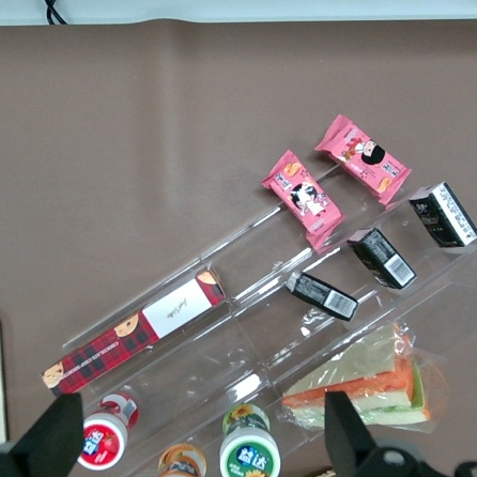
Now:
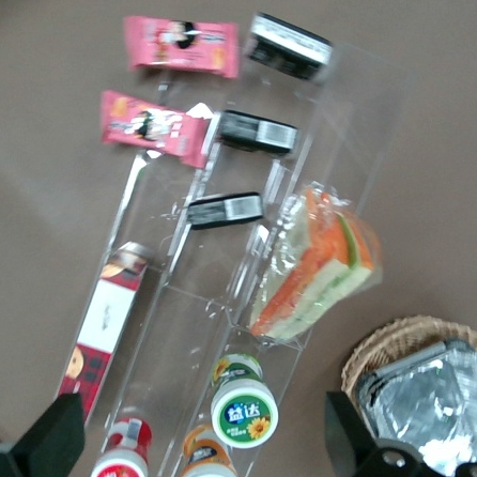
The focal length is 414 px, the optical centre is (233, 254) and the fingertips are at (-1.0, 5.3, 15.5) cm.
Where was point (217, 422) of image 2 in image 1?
[227, 453]
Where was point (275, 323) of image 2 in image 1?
[309, 406]
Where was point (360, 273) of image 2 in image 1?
[416, 416]
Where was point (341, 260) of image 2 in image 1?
[408, 396]
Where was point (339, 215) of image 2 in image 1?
[413, 360]
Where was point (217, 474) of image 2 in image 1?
out of view
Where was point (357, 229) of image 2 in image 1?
[426, 380]
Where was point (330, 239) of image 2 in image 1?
[406, 376]
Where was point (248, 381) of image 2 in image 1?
[270, 437]
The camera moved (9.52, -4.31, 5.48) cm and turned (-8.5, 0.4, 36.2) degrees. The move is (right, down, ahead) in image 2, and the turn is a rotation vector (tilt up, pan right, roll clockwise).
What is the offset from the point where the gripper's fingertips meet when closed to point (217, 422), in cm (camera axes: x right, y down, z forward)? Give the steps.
Same point in image 1: (227, 453)
Lens distortion: small
With the camera's turn undone = (227, 453) rotated by (8.5, -0.4, -36.2) degrees = (319, 354)
Shift in x = 319 - 217 = 102 px
Pixels from centre = 319 - 233 = 86 px
Depth = (focal length * move right - pixels from centre * move ahead) / shift = (414 * 9.52 - 86 * 5.48) / 102 = (3941.28 - 471.28) / 102 = 3470 / 102 = 34.0 cm
Right of the camera ~ -1.3 cm
Down from the camera ~ 14.0 cm
From the fingertips = (right, down, depth) - fingertips = (-1.3, 14.0, 34.0) - (-1.0, 5.3, 15.5) = (-0.3, 8.7, 18.5) cm
Between the fingers? no
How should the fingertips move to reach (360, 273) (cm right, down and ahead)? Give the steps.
Same point in image 1: (416, 416)
Lens distortion: small
With the camera's turn undone = (416, 416) rotated by (8.5, -0.4, -36.2) degrees = (449, 220)
Shift in x = 449 - 360 = 89 px
Pixels from centre = 449 - 233 = 216 px
Depth = (focal length * move right - pixels from centre * move ahead) / shift = (414 * 9.52 - 216 * 5.48) / 89 = (3941.28 - 1183.68) / 89 = 2757.6 / 89 = 31.0 cm
Right of the camera = (x - centre x) * depth / focal length = (360 - 233) * 31.0 / 414 = 9.5 cm
Down from the camera = (y - centre y) * depth / focal length = (273 - 254) * 31.0 / 414 = 1.4 cm
From the fingertips = (right, down, depth) - fingertips = (9.5, 1.4, 31.0) - (-1.0, 5.3, 15.5) = (10.5, -3.9, 15.5) cm
Between the fingers? no
